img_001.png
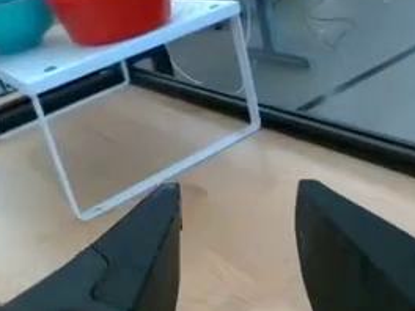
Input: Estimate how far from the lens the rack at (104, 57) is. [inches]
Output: 16.5
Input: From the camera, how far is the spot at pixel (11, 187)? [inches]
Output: 21.4
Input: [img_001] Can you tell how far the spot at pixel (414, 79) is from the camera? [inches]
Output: 105.4
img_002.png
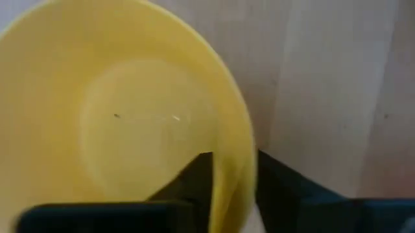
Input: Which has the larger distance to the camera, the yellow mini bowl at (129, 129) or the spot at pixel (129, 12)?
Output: yellow mini bowl at (129, 129)
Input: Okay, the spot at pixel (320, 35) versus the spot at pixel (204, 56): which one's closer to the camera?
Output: spot at pixel (204, 56)
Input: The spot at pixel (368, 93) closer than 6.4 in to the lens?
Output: yes
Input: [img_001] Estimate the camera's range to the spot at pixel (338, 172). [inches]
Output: 17.1
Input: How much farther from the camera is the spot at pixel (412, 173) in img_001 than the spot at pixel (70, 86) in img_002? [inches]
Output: 11.4
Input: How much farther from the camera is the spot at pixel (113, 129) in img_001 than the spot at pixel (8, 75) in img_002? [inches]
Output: 21.1
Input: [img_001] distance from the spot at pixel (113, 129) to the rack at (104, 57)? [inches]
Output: 8.7
